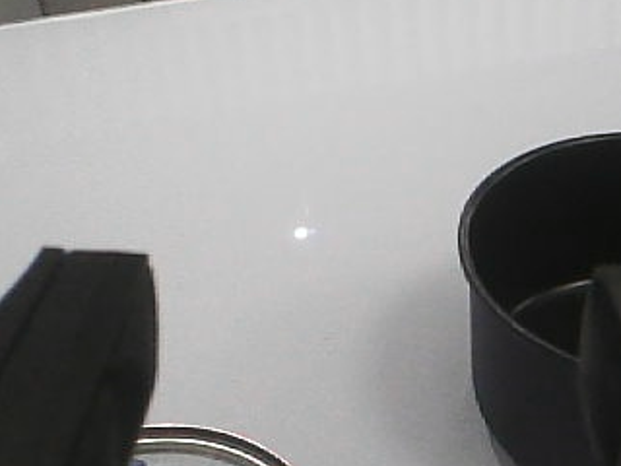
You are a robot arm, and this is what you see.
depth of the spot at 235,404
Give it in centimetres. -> 45.8
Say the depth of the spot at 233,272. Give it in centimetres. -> 53.6
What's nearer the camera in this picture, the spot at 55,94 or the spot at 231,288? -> spot at 231,288
